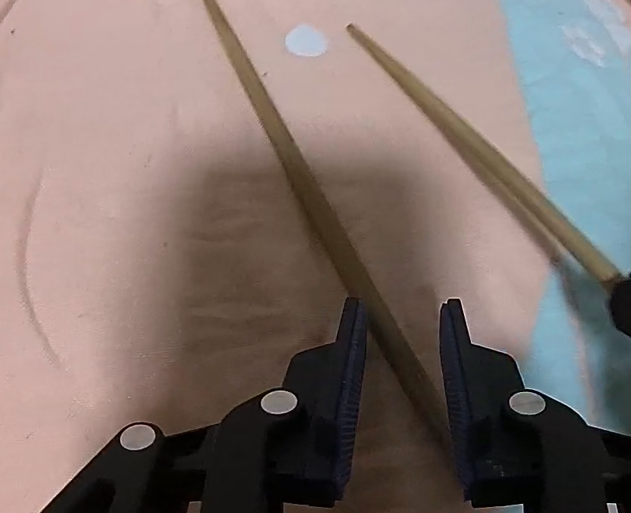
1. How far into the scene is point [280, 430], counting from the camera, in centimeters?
7.9 centimeters
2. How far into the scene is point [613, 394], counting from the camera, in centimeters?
13.2 centimeters
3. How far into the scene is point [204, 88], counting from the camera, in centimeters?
16.8 centimeters
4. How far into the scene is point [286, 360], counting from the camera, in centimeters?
12.9 centimeters
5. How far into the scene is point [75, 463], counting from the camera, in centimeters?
10.8 centimeters
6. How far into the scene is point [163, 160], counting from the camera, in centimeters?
15.2 centimeters
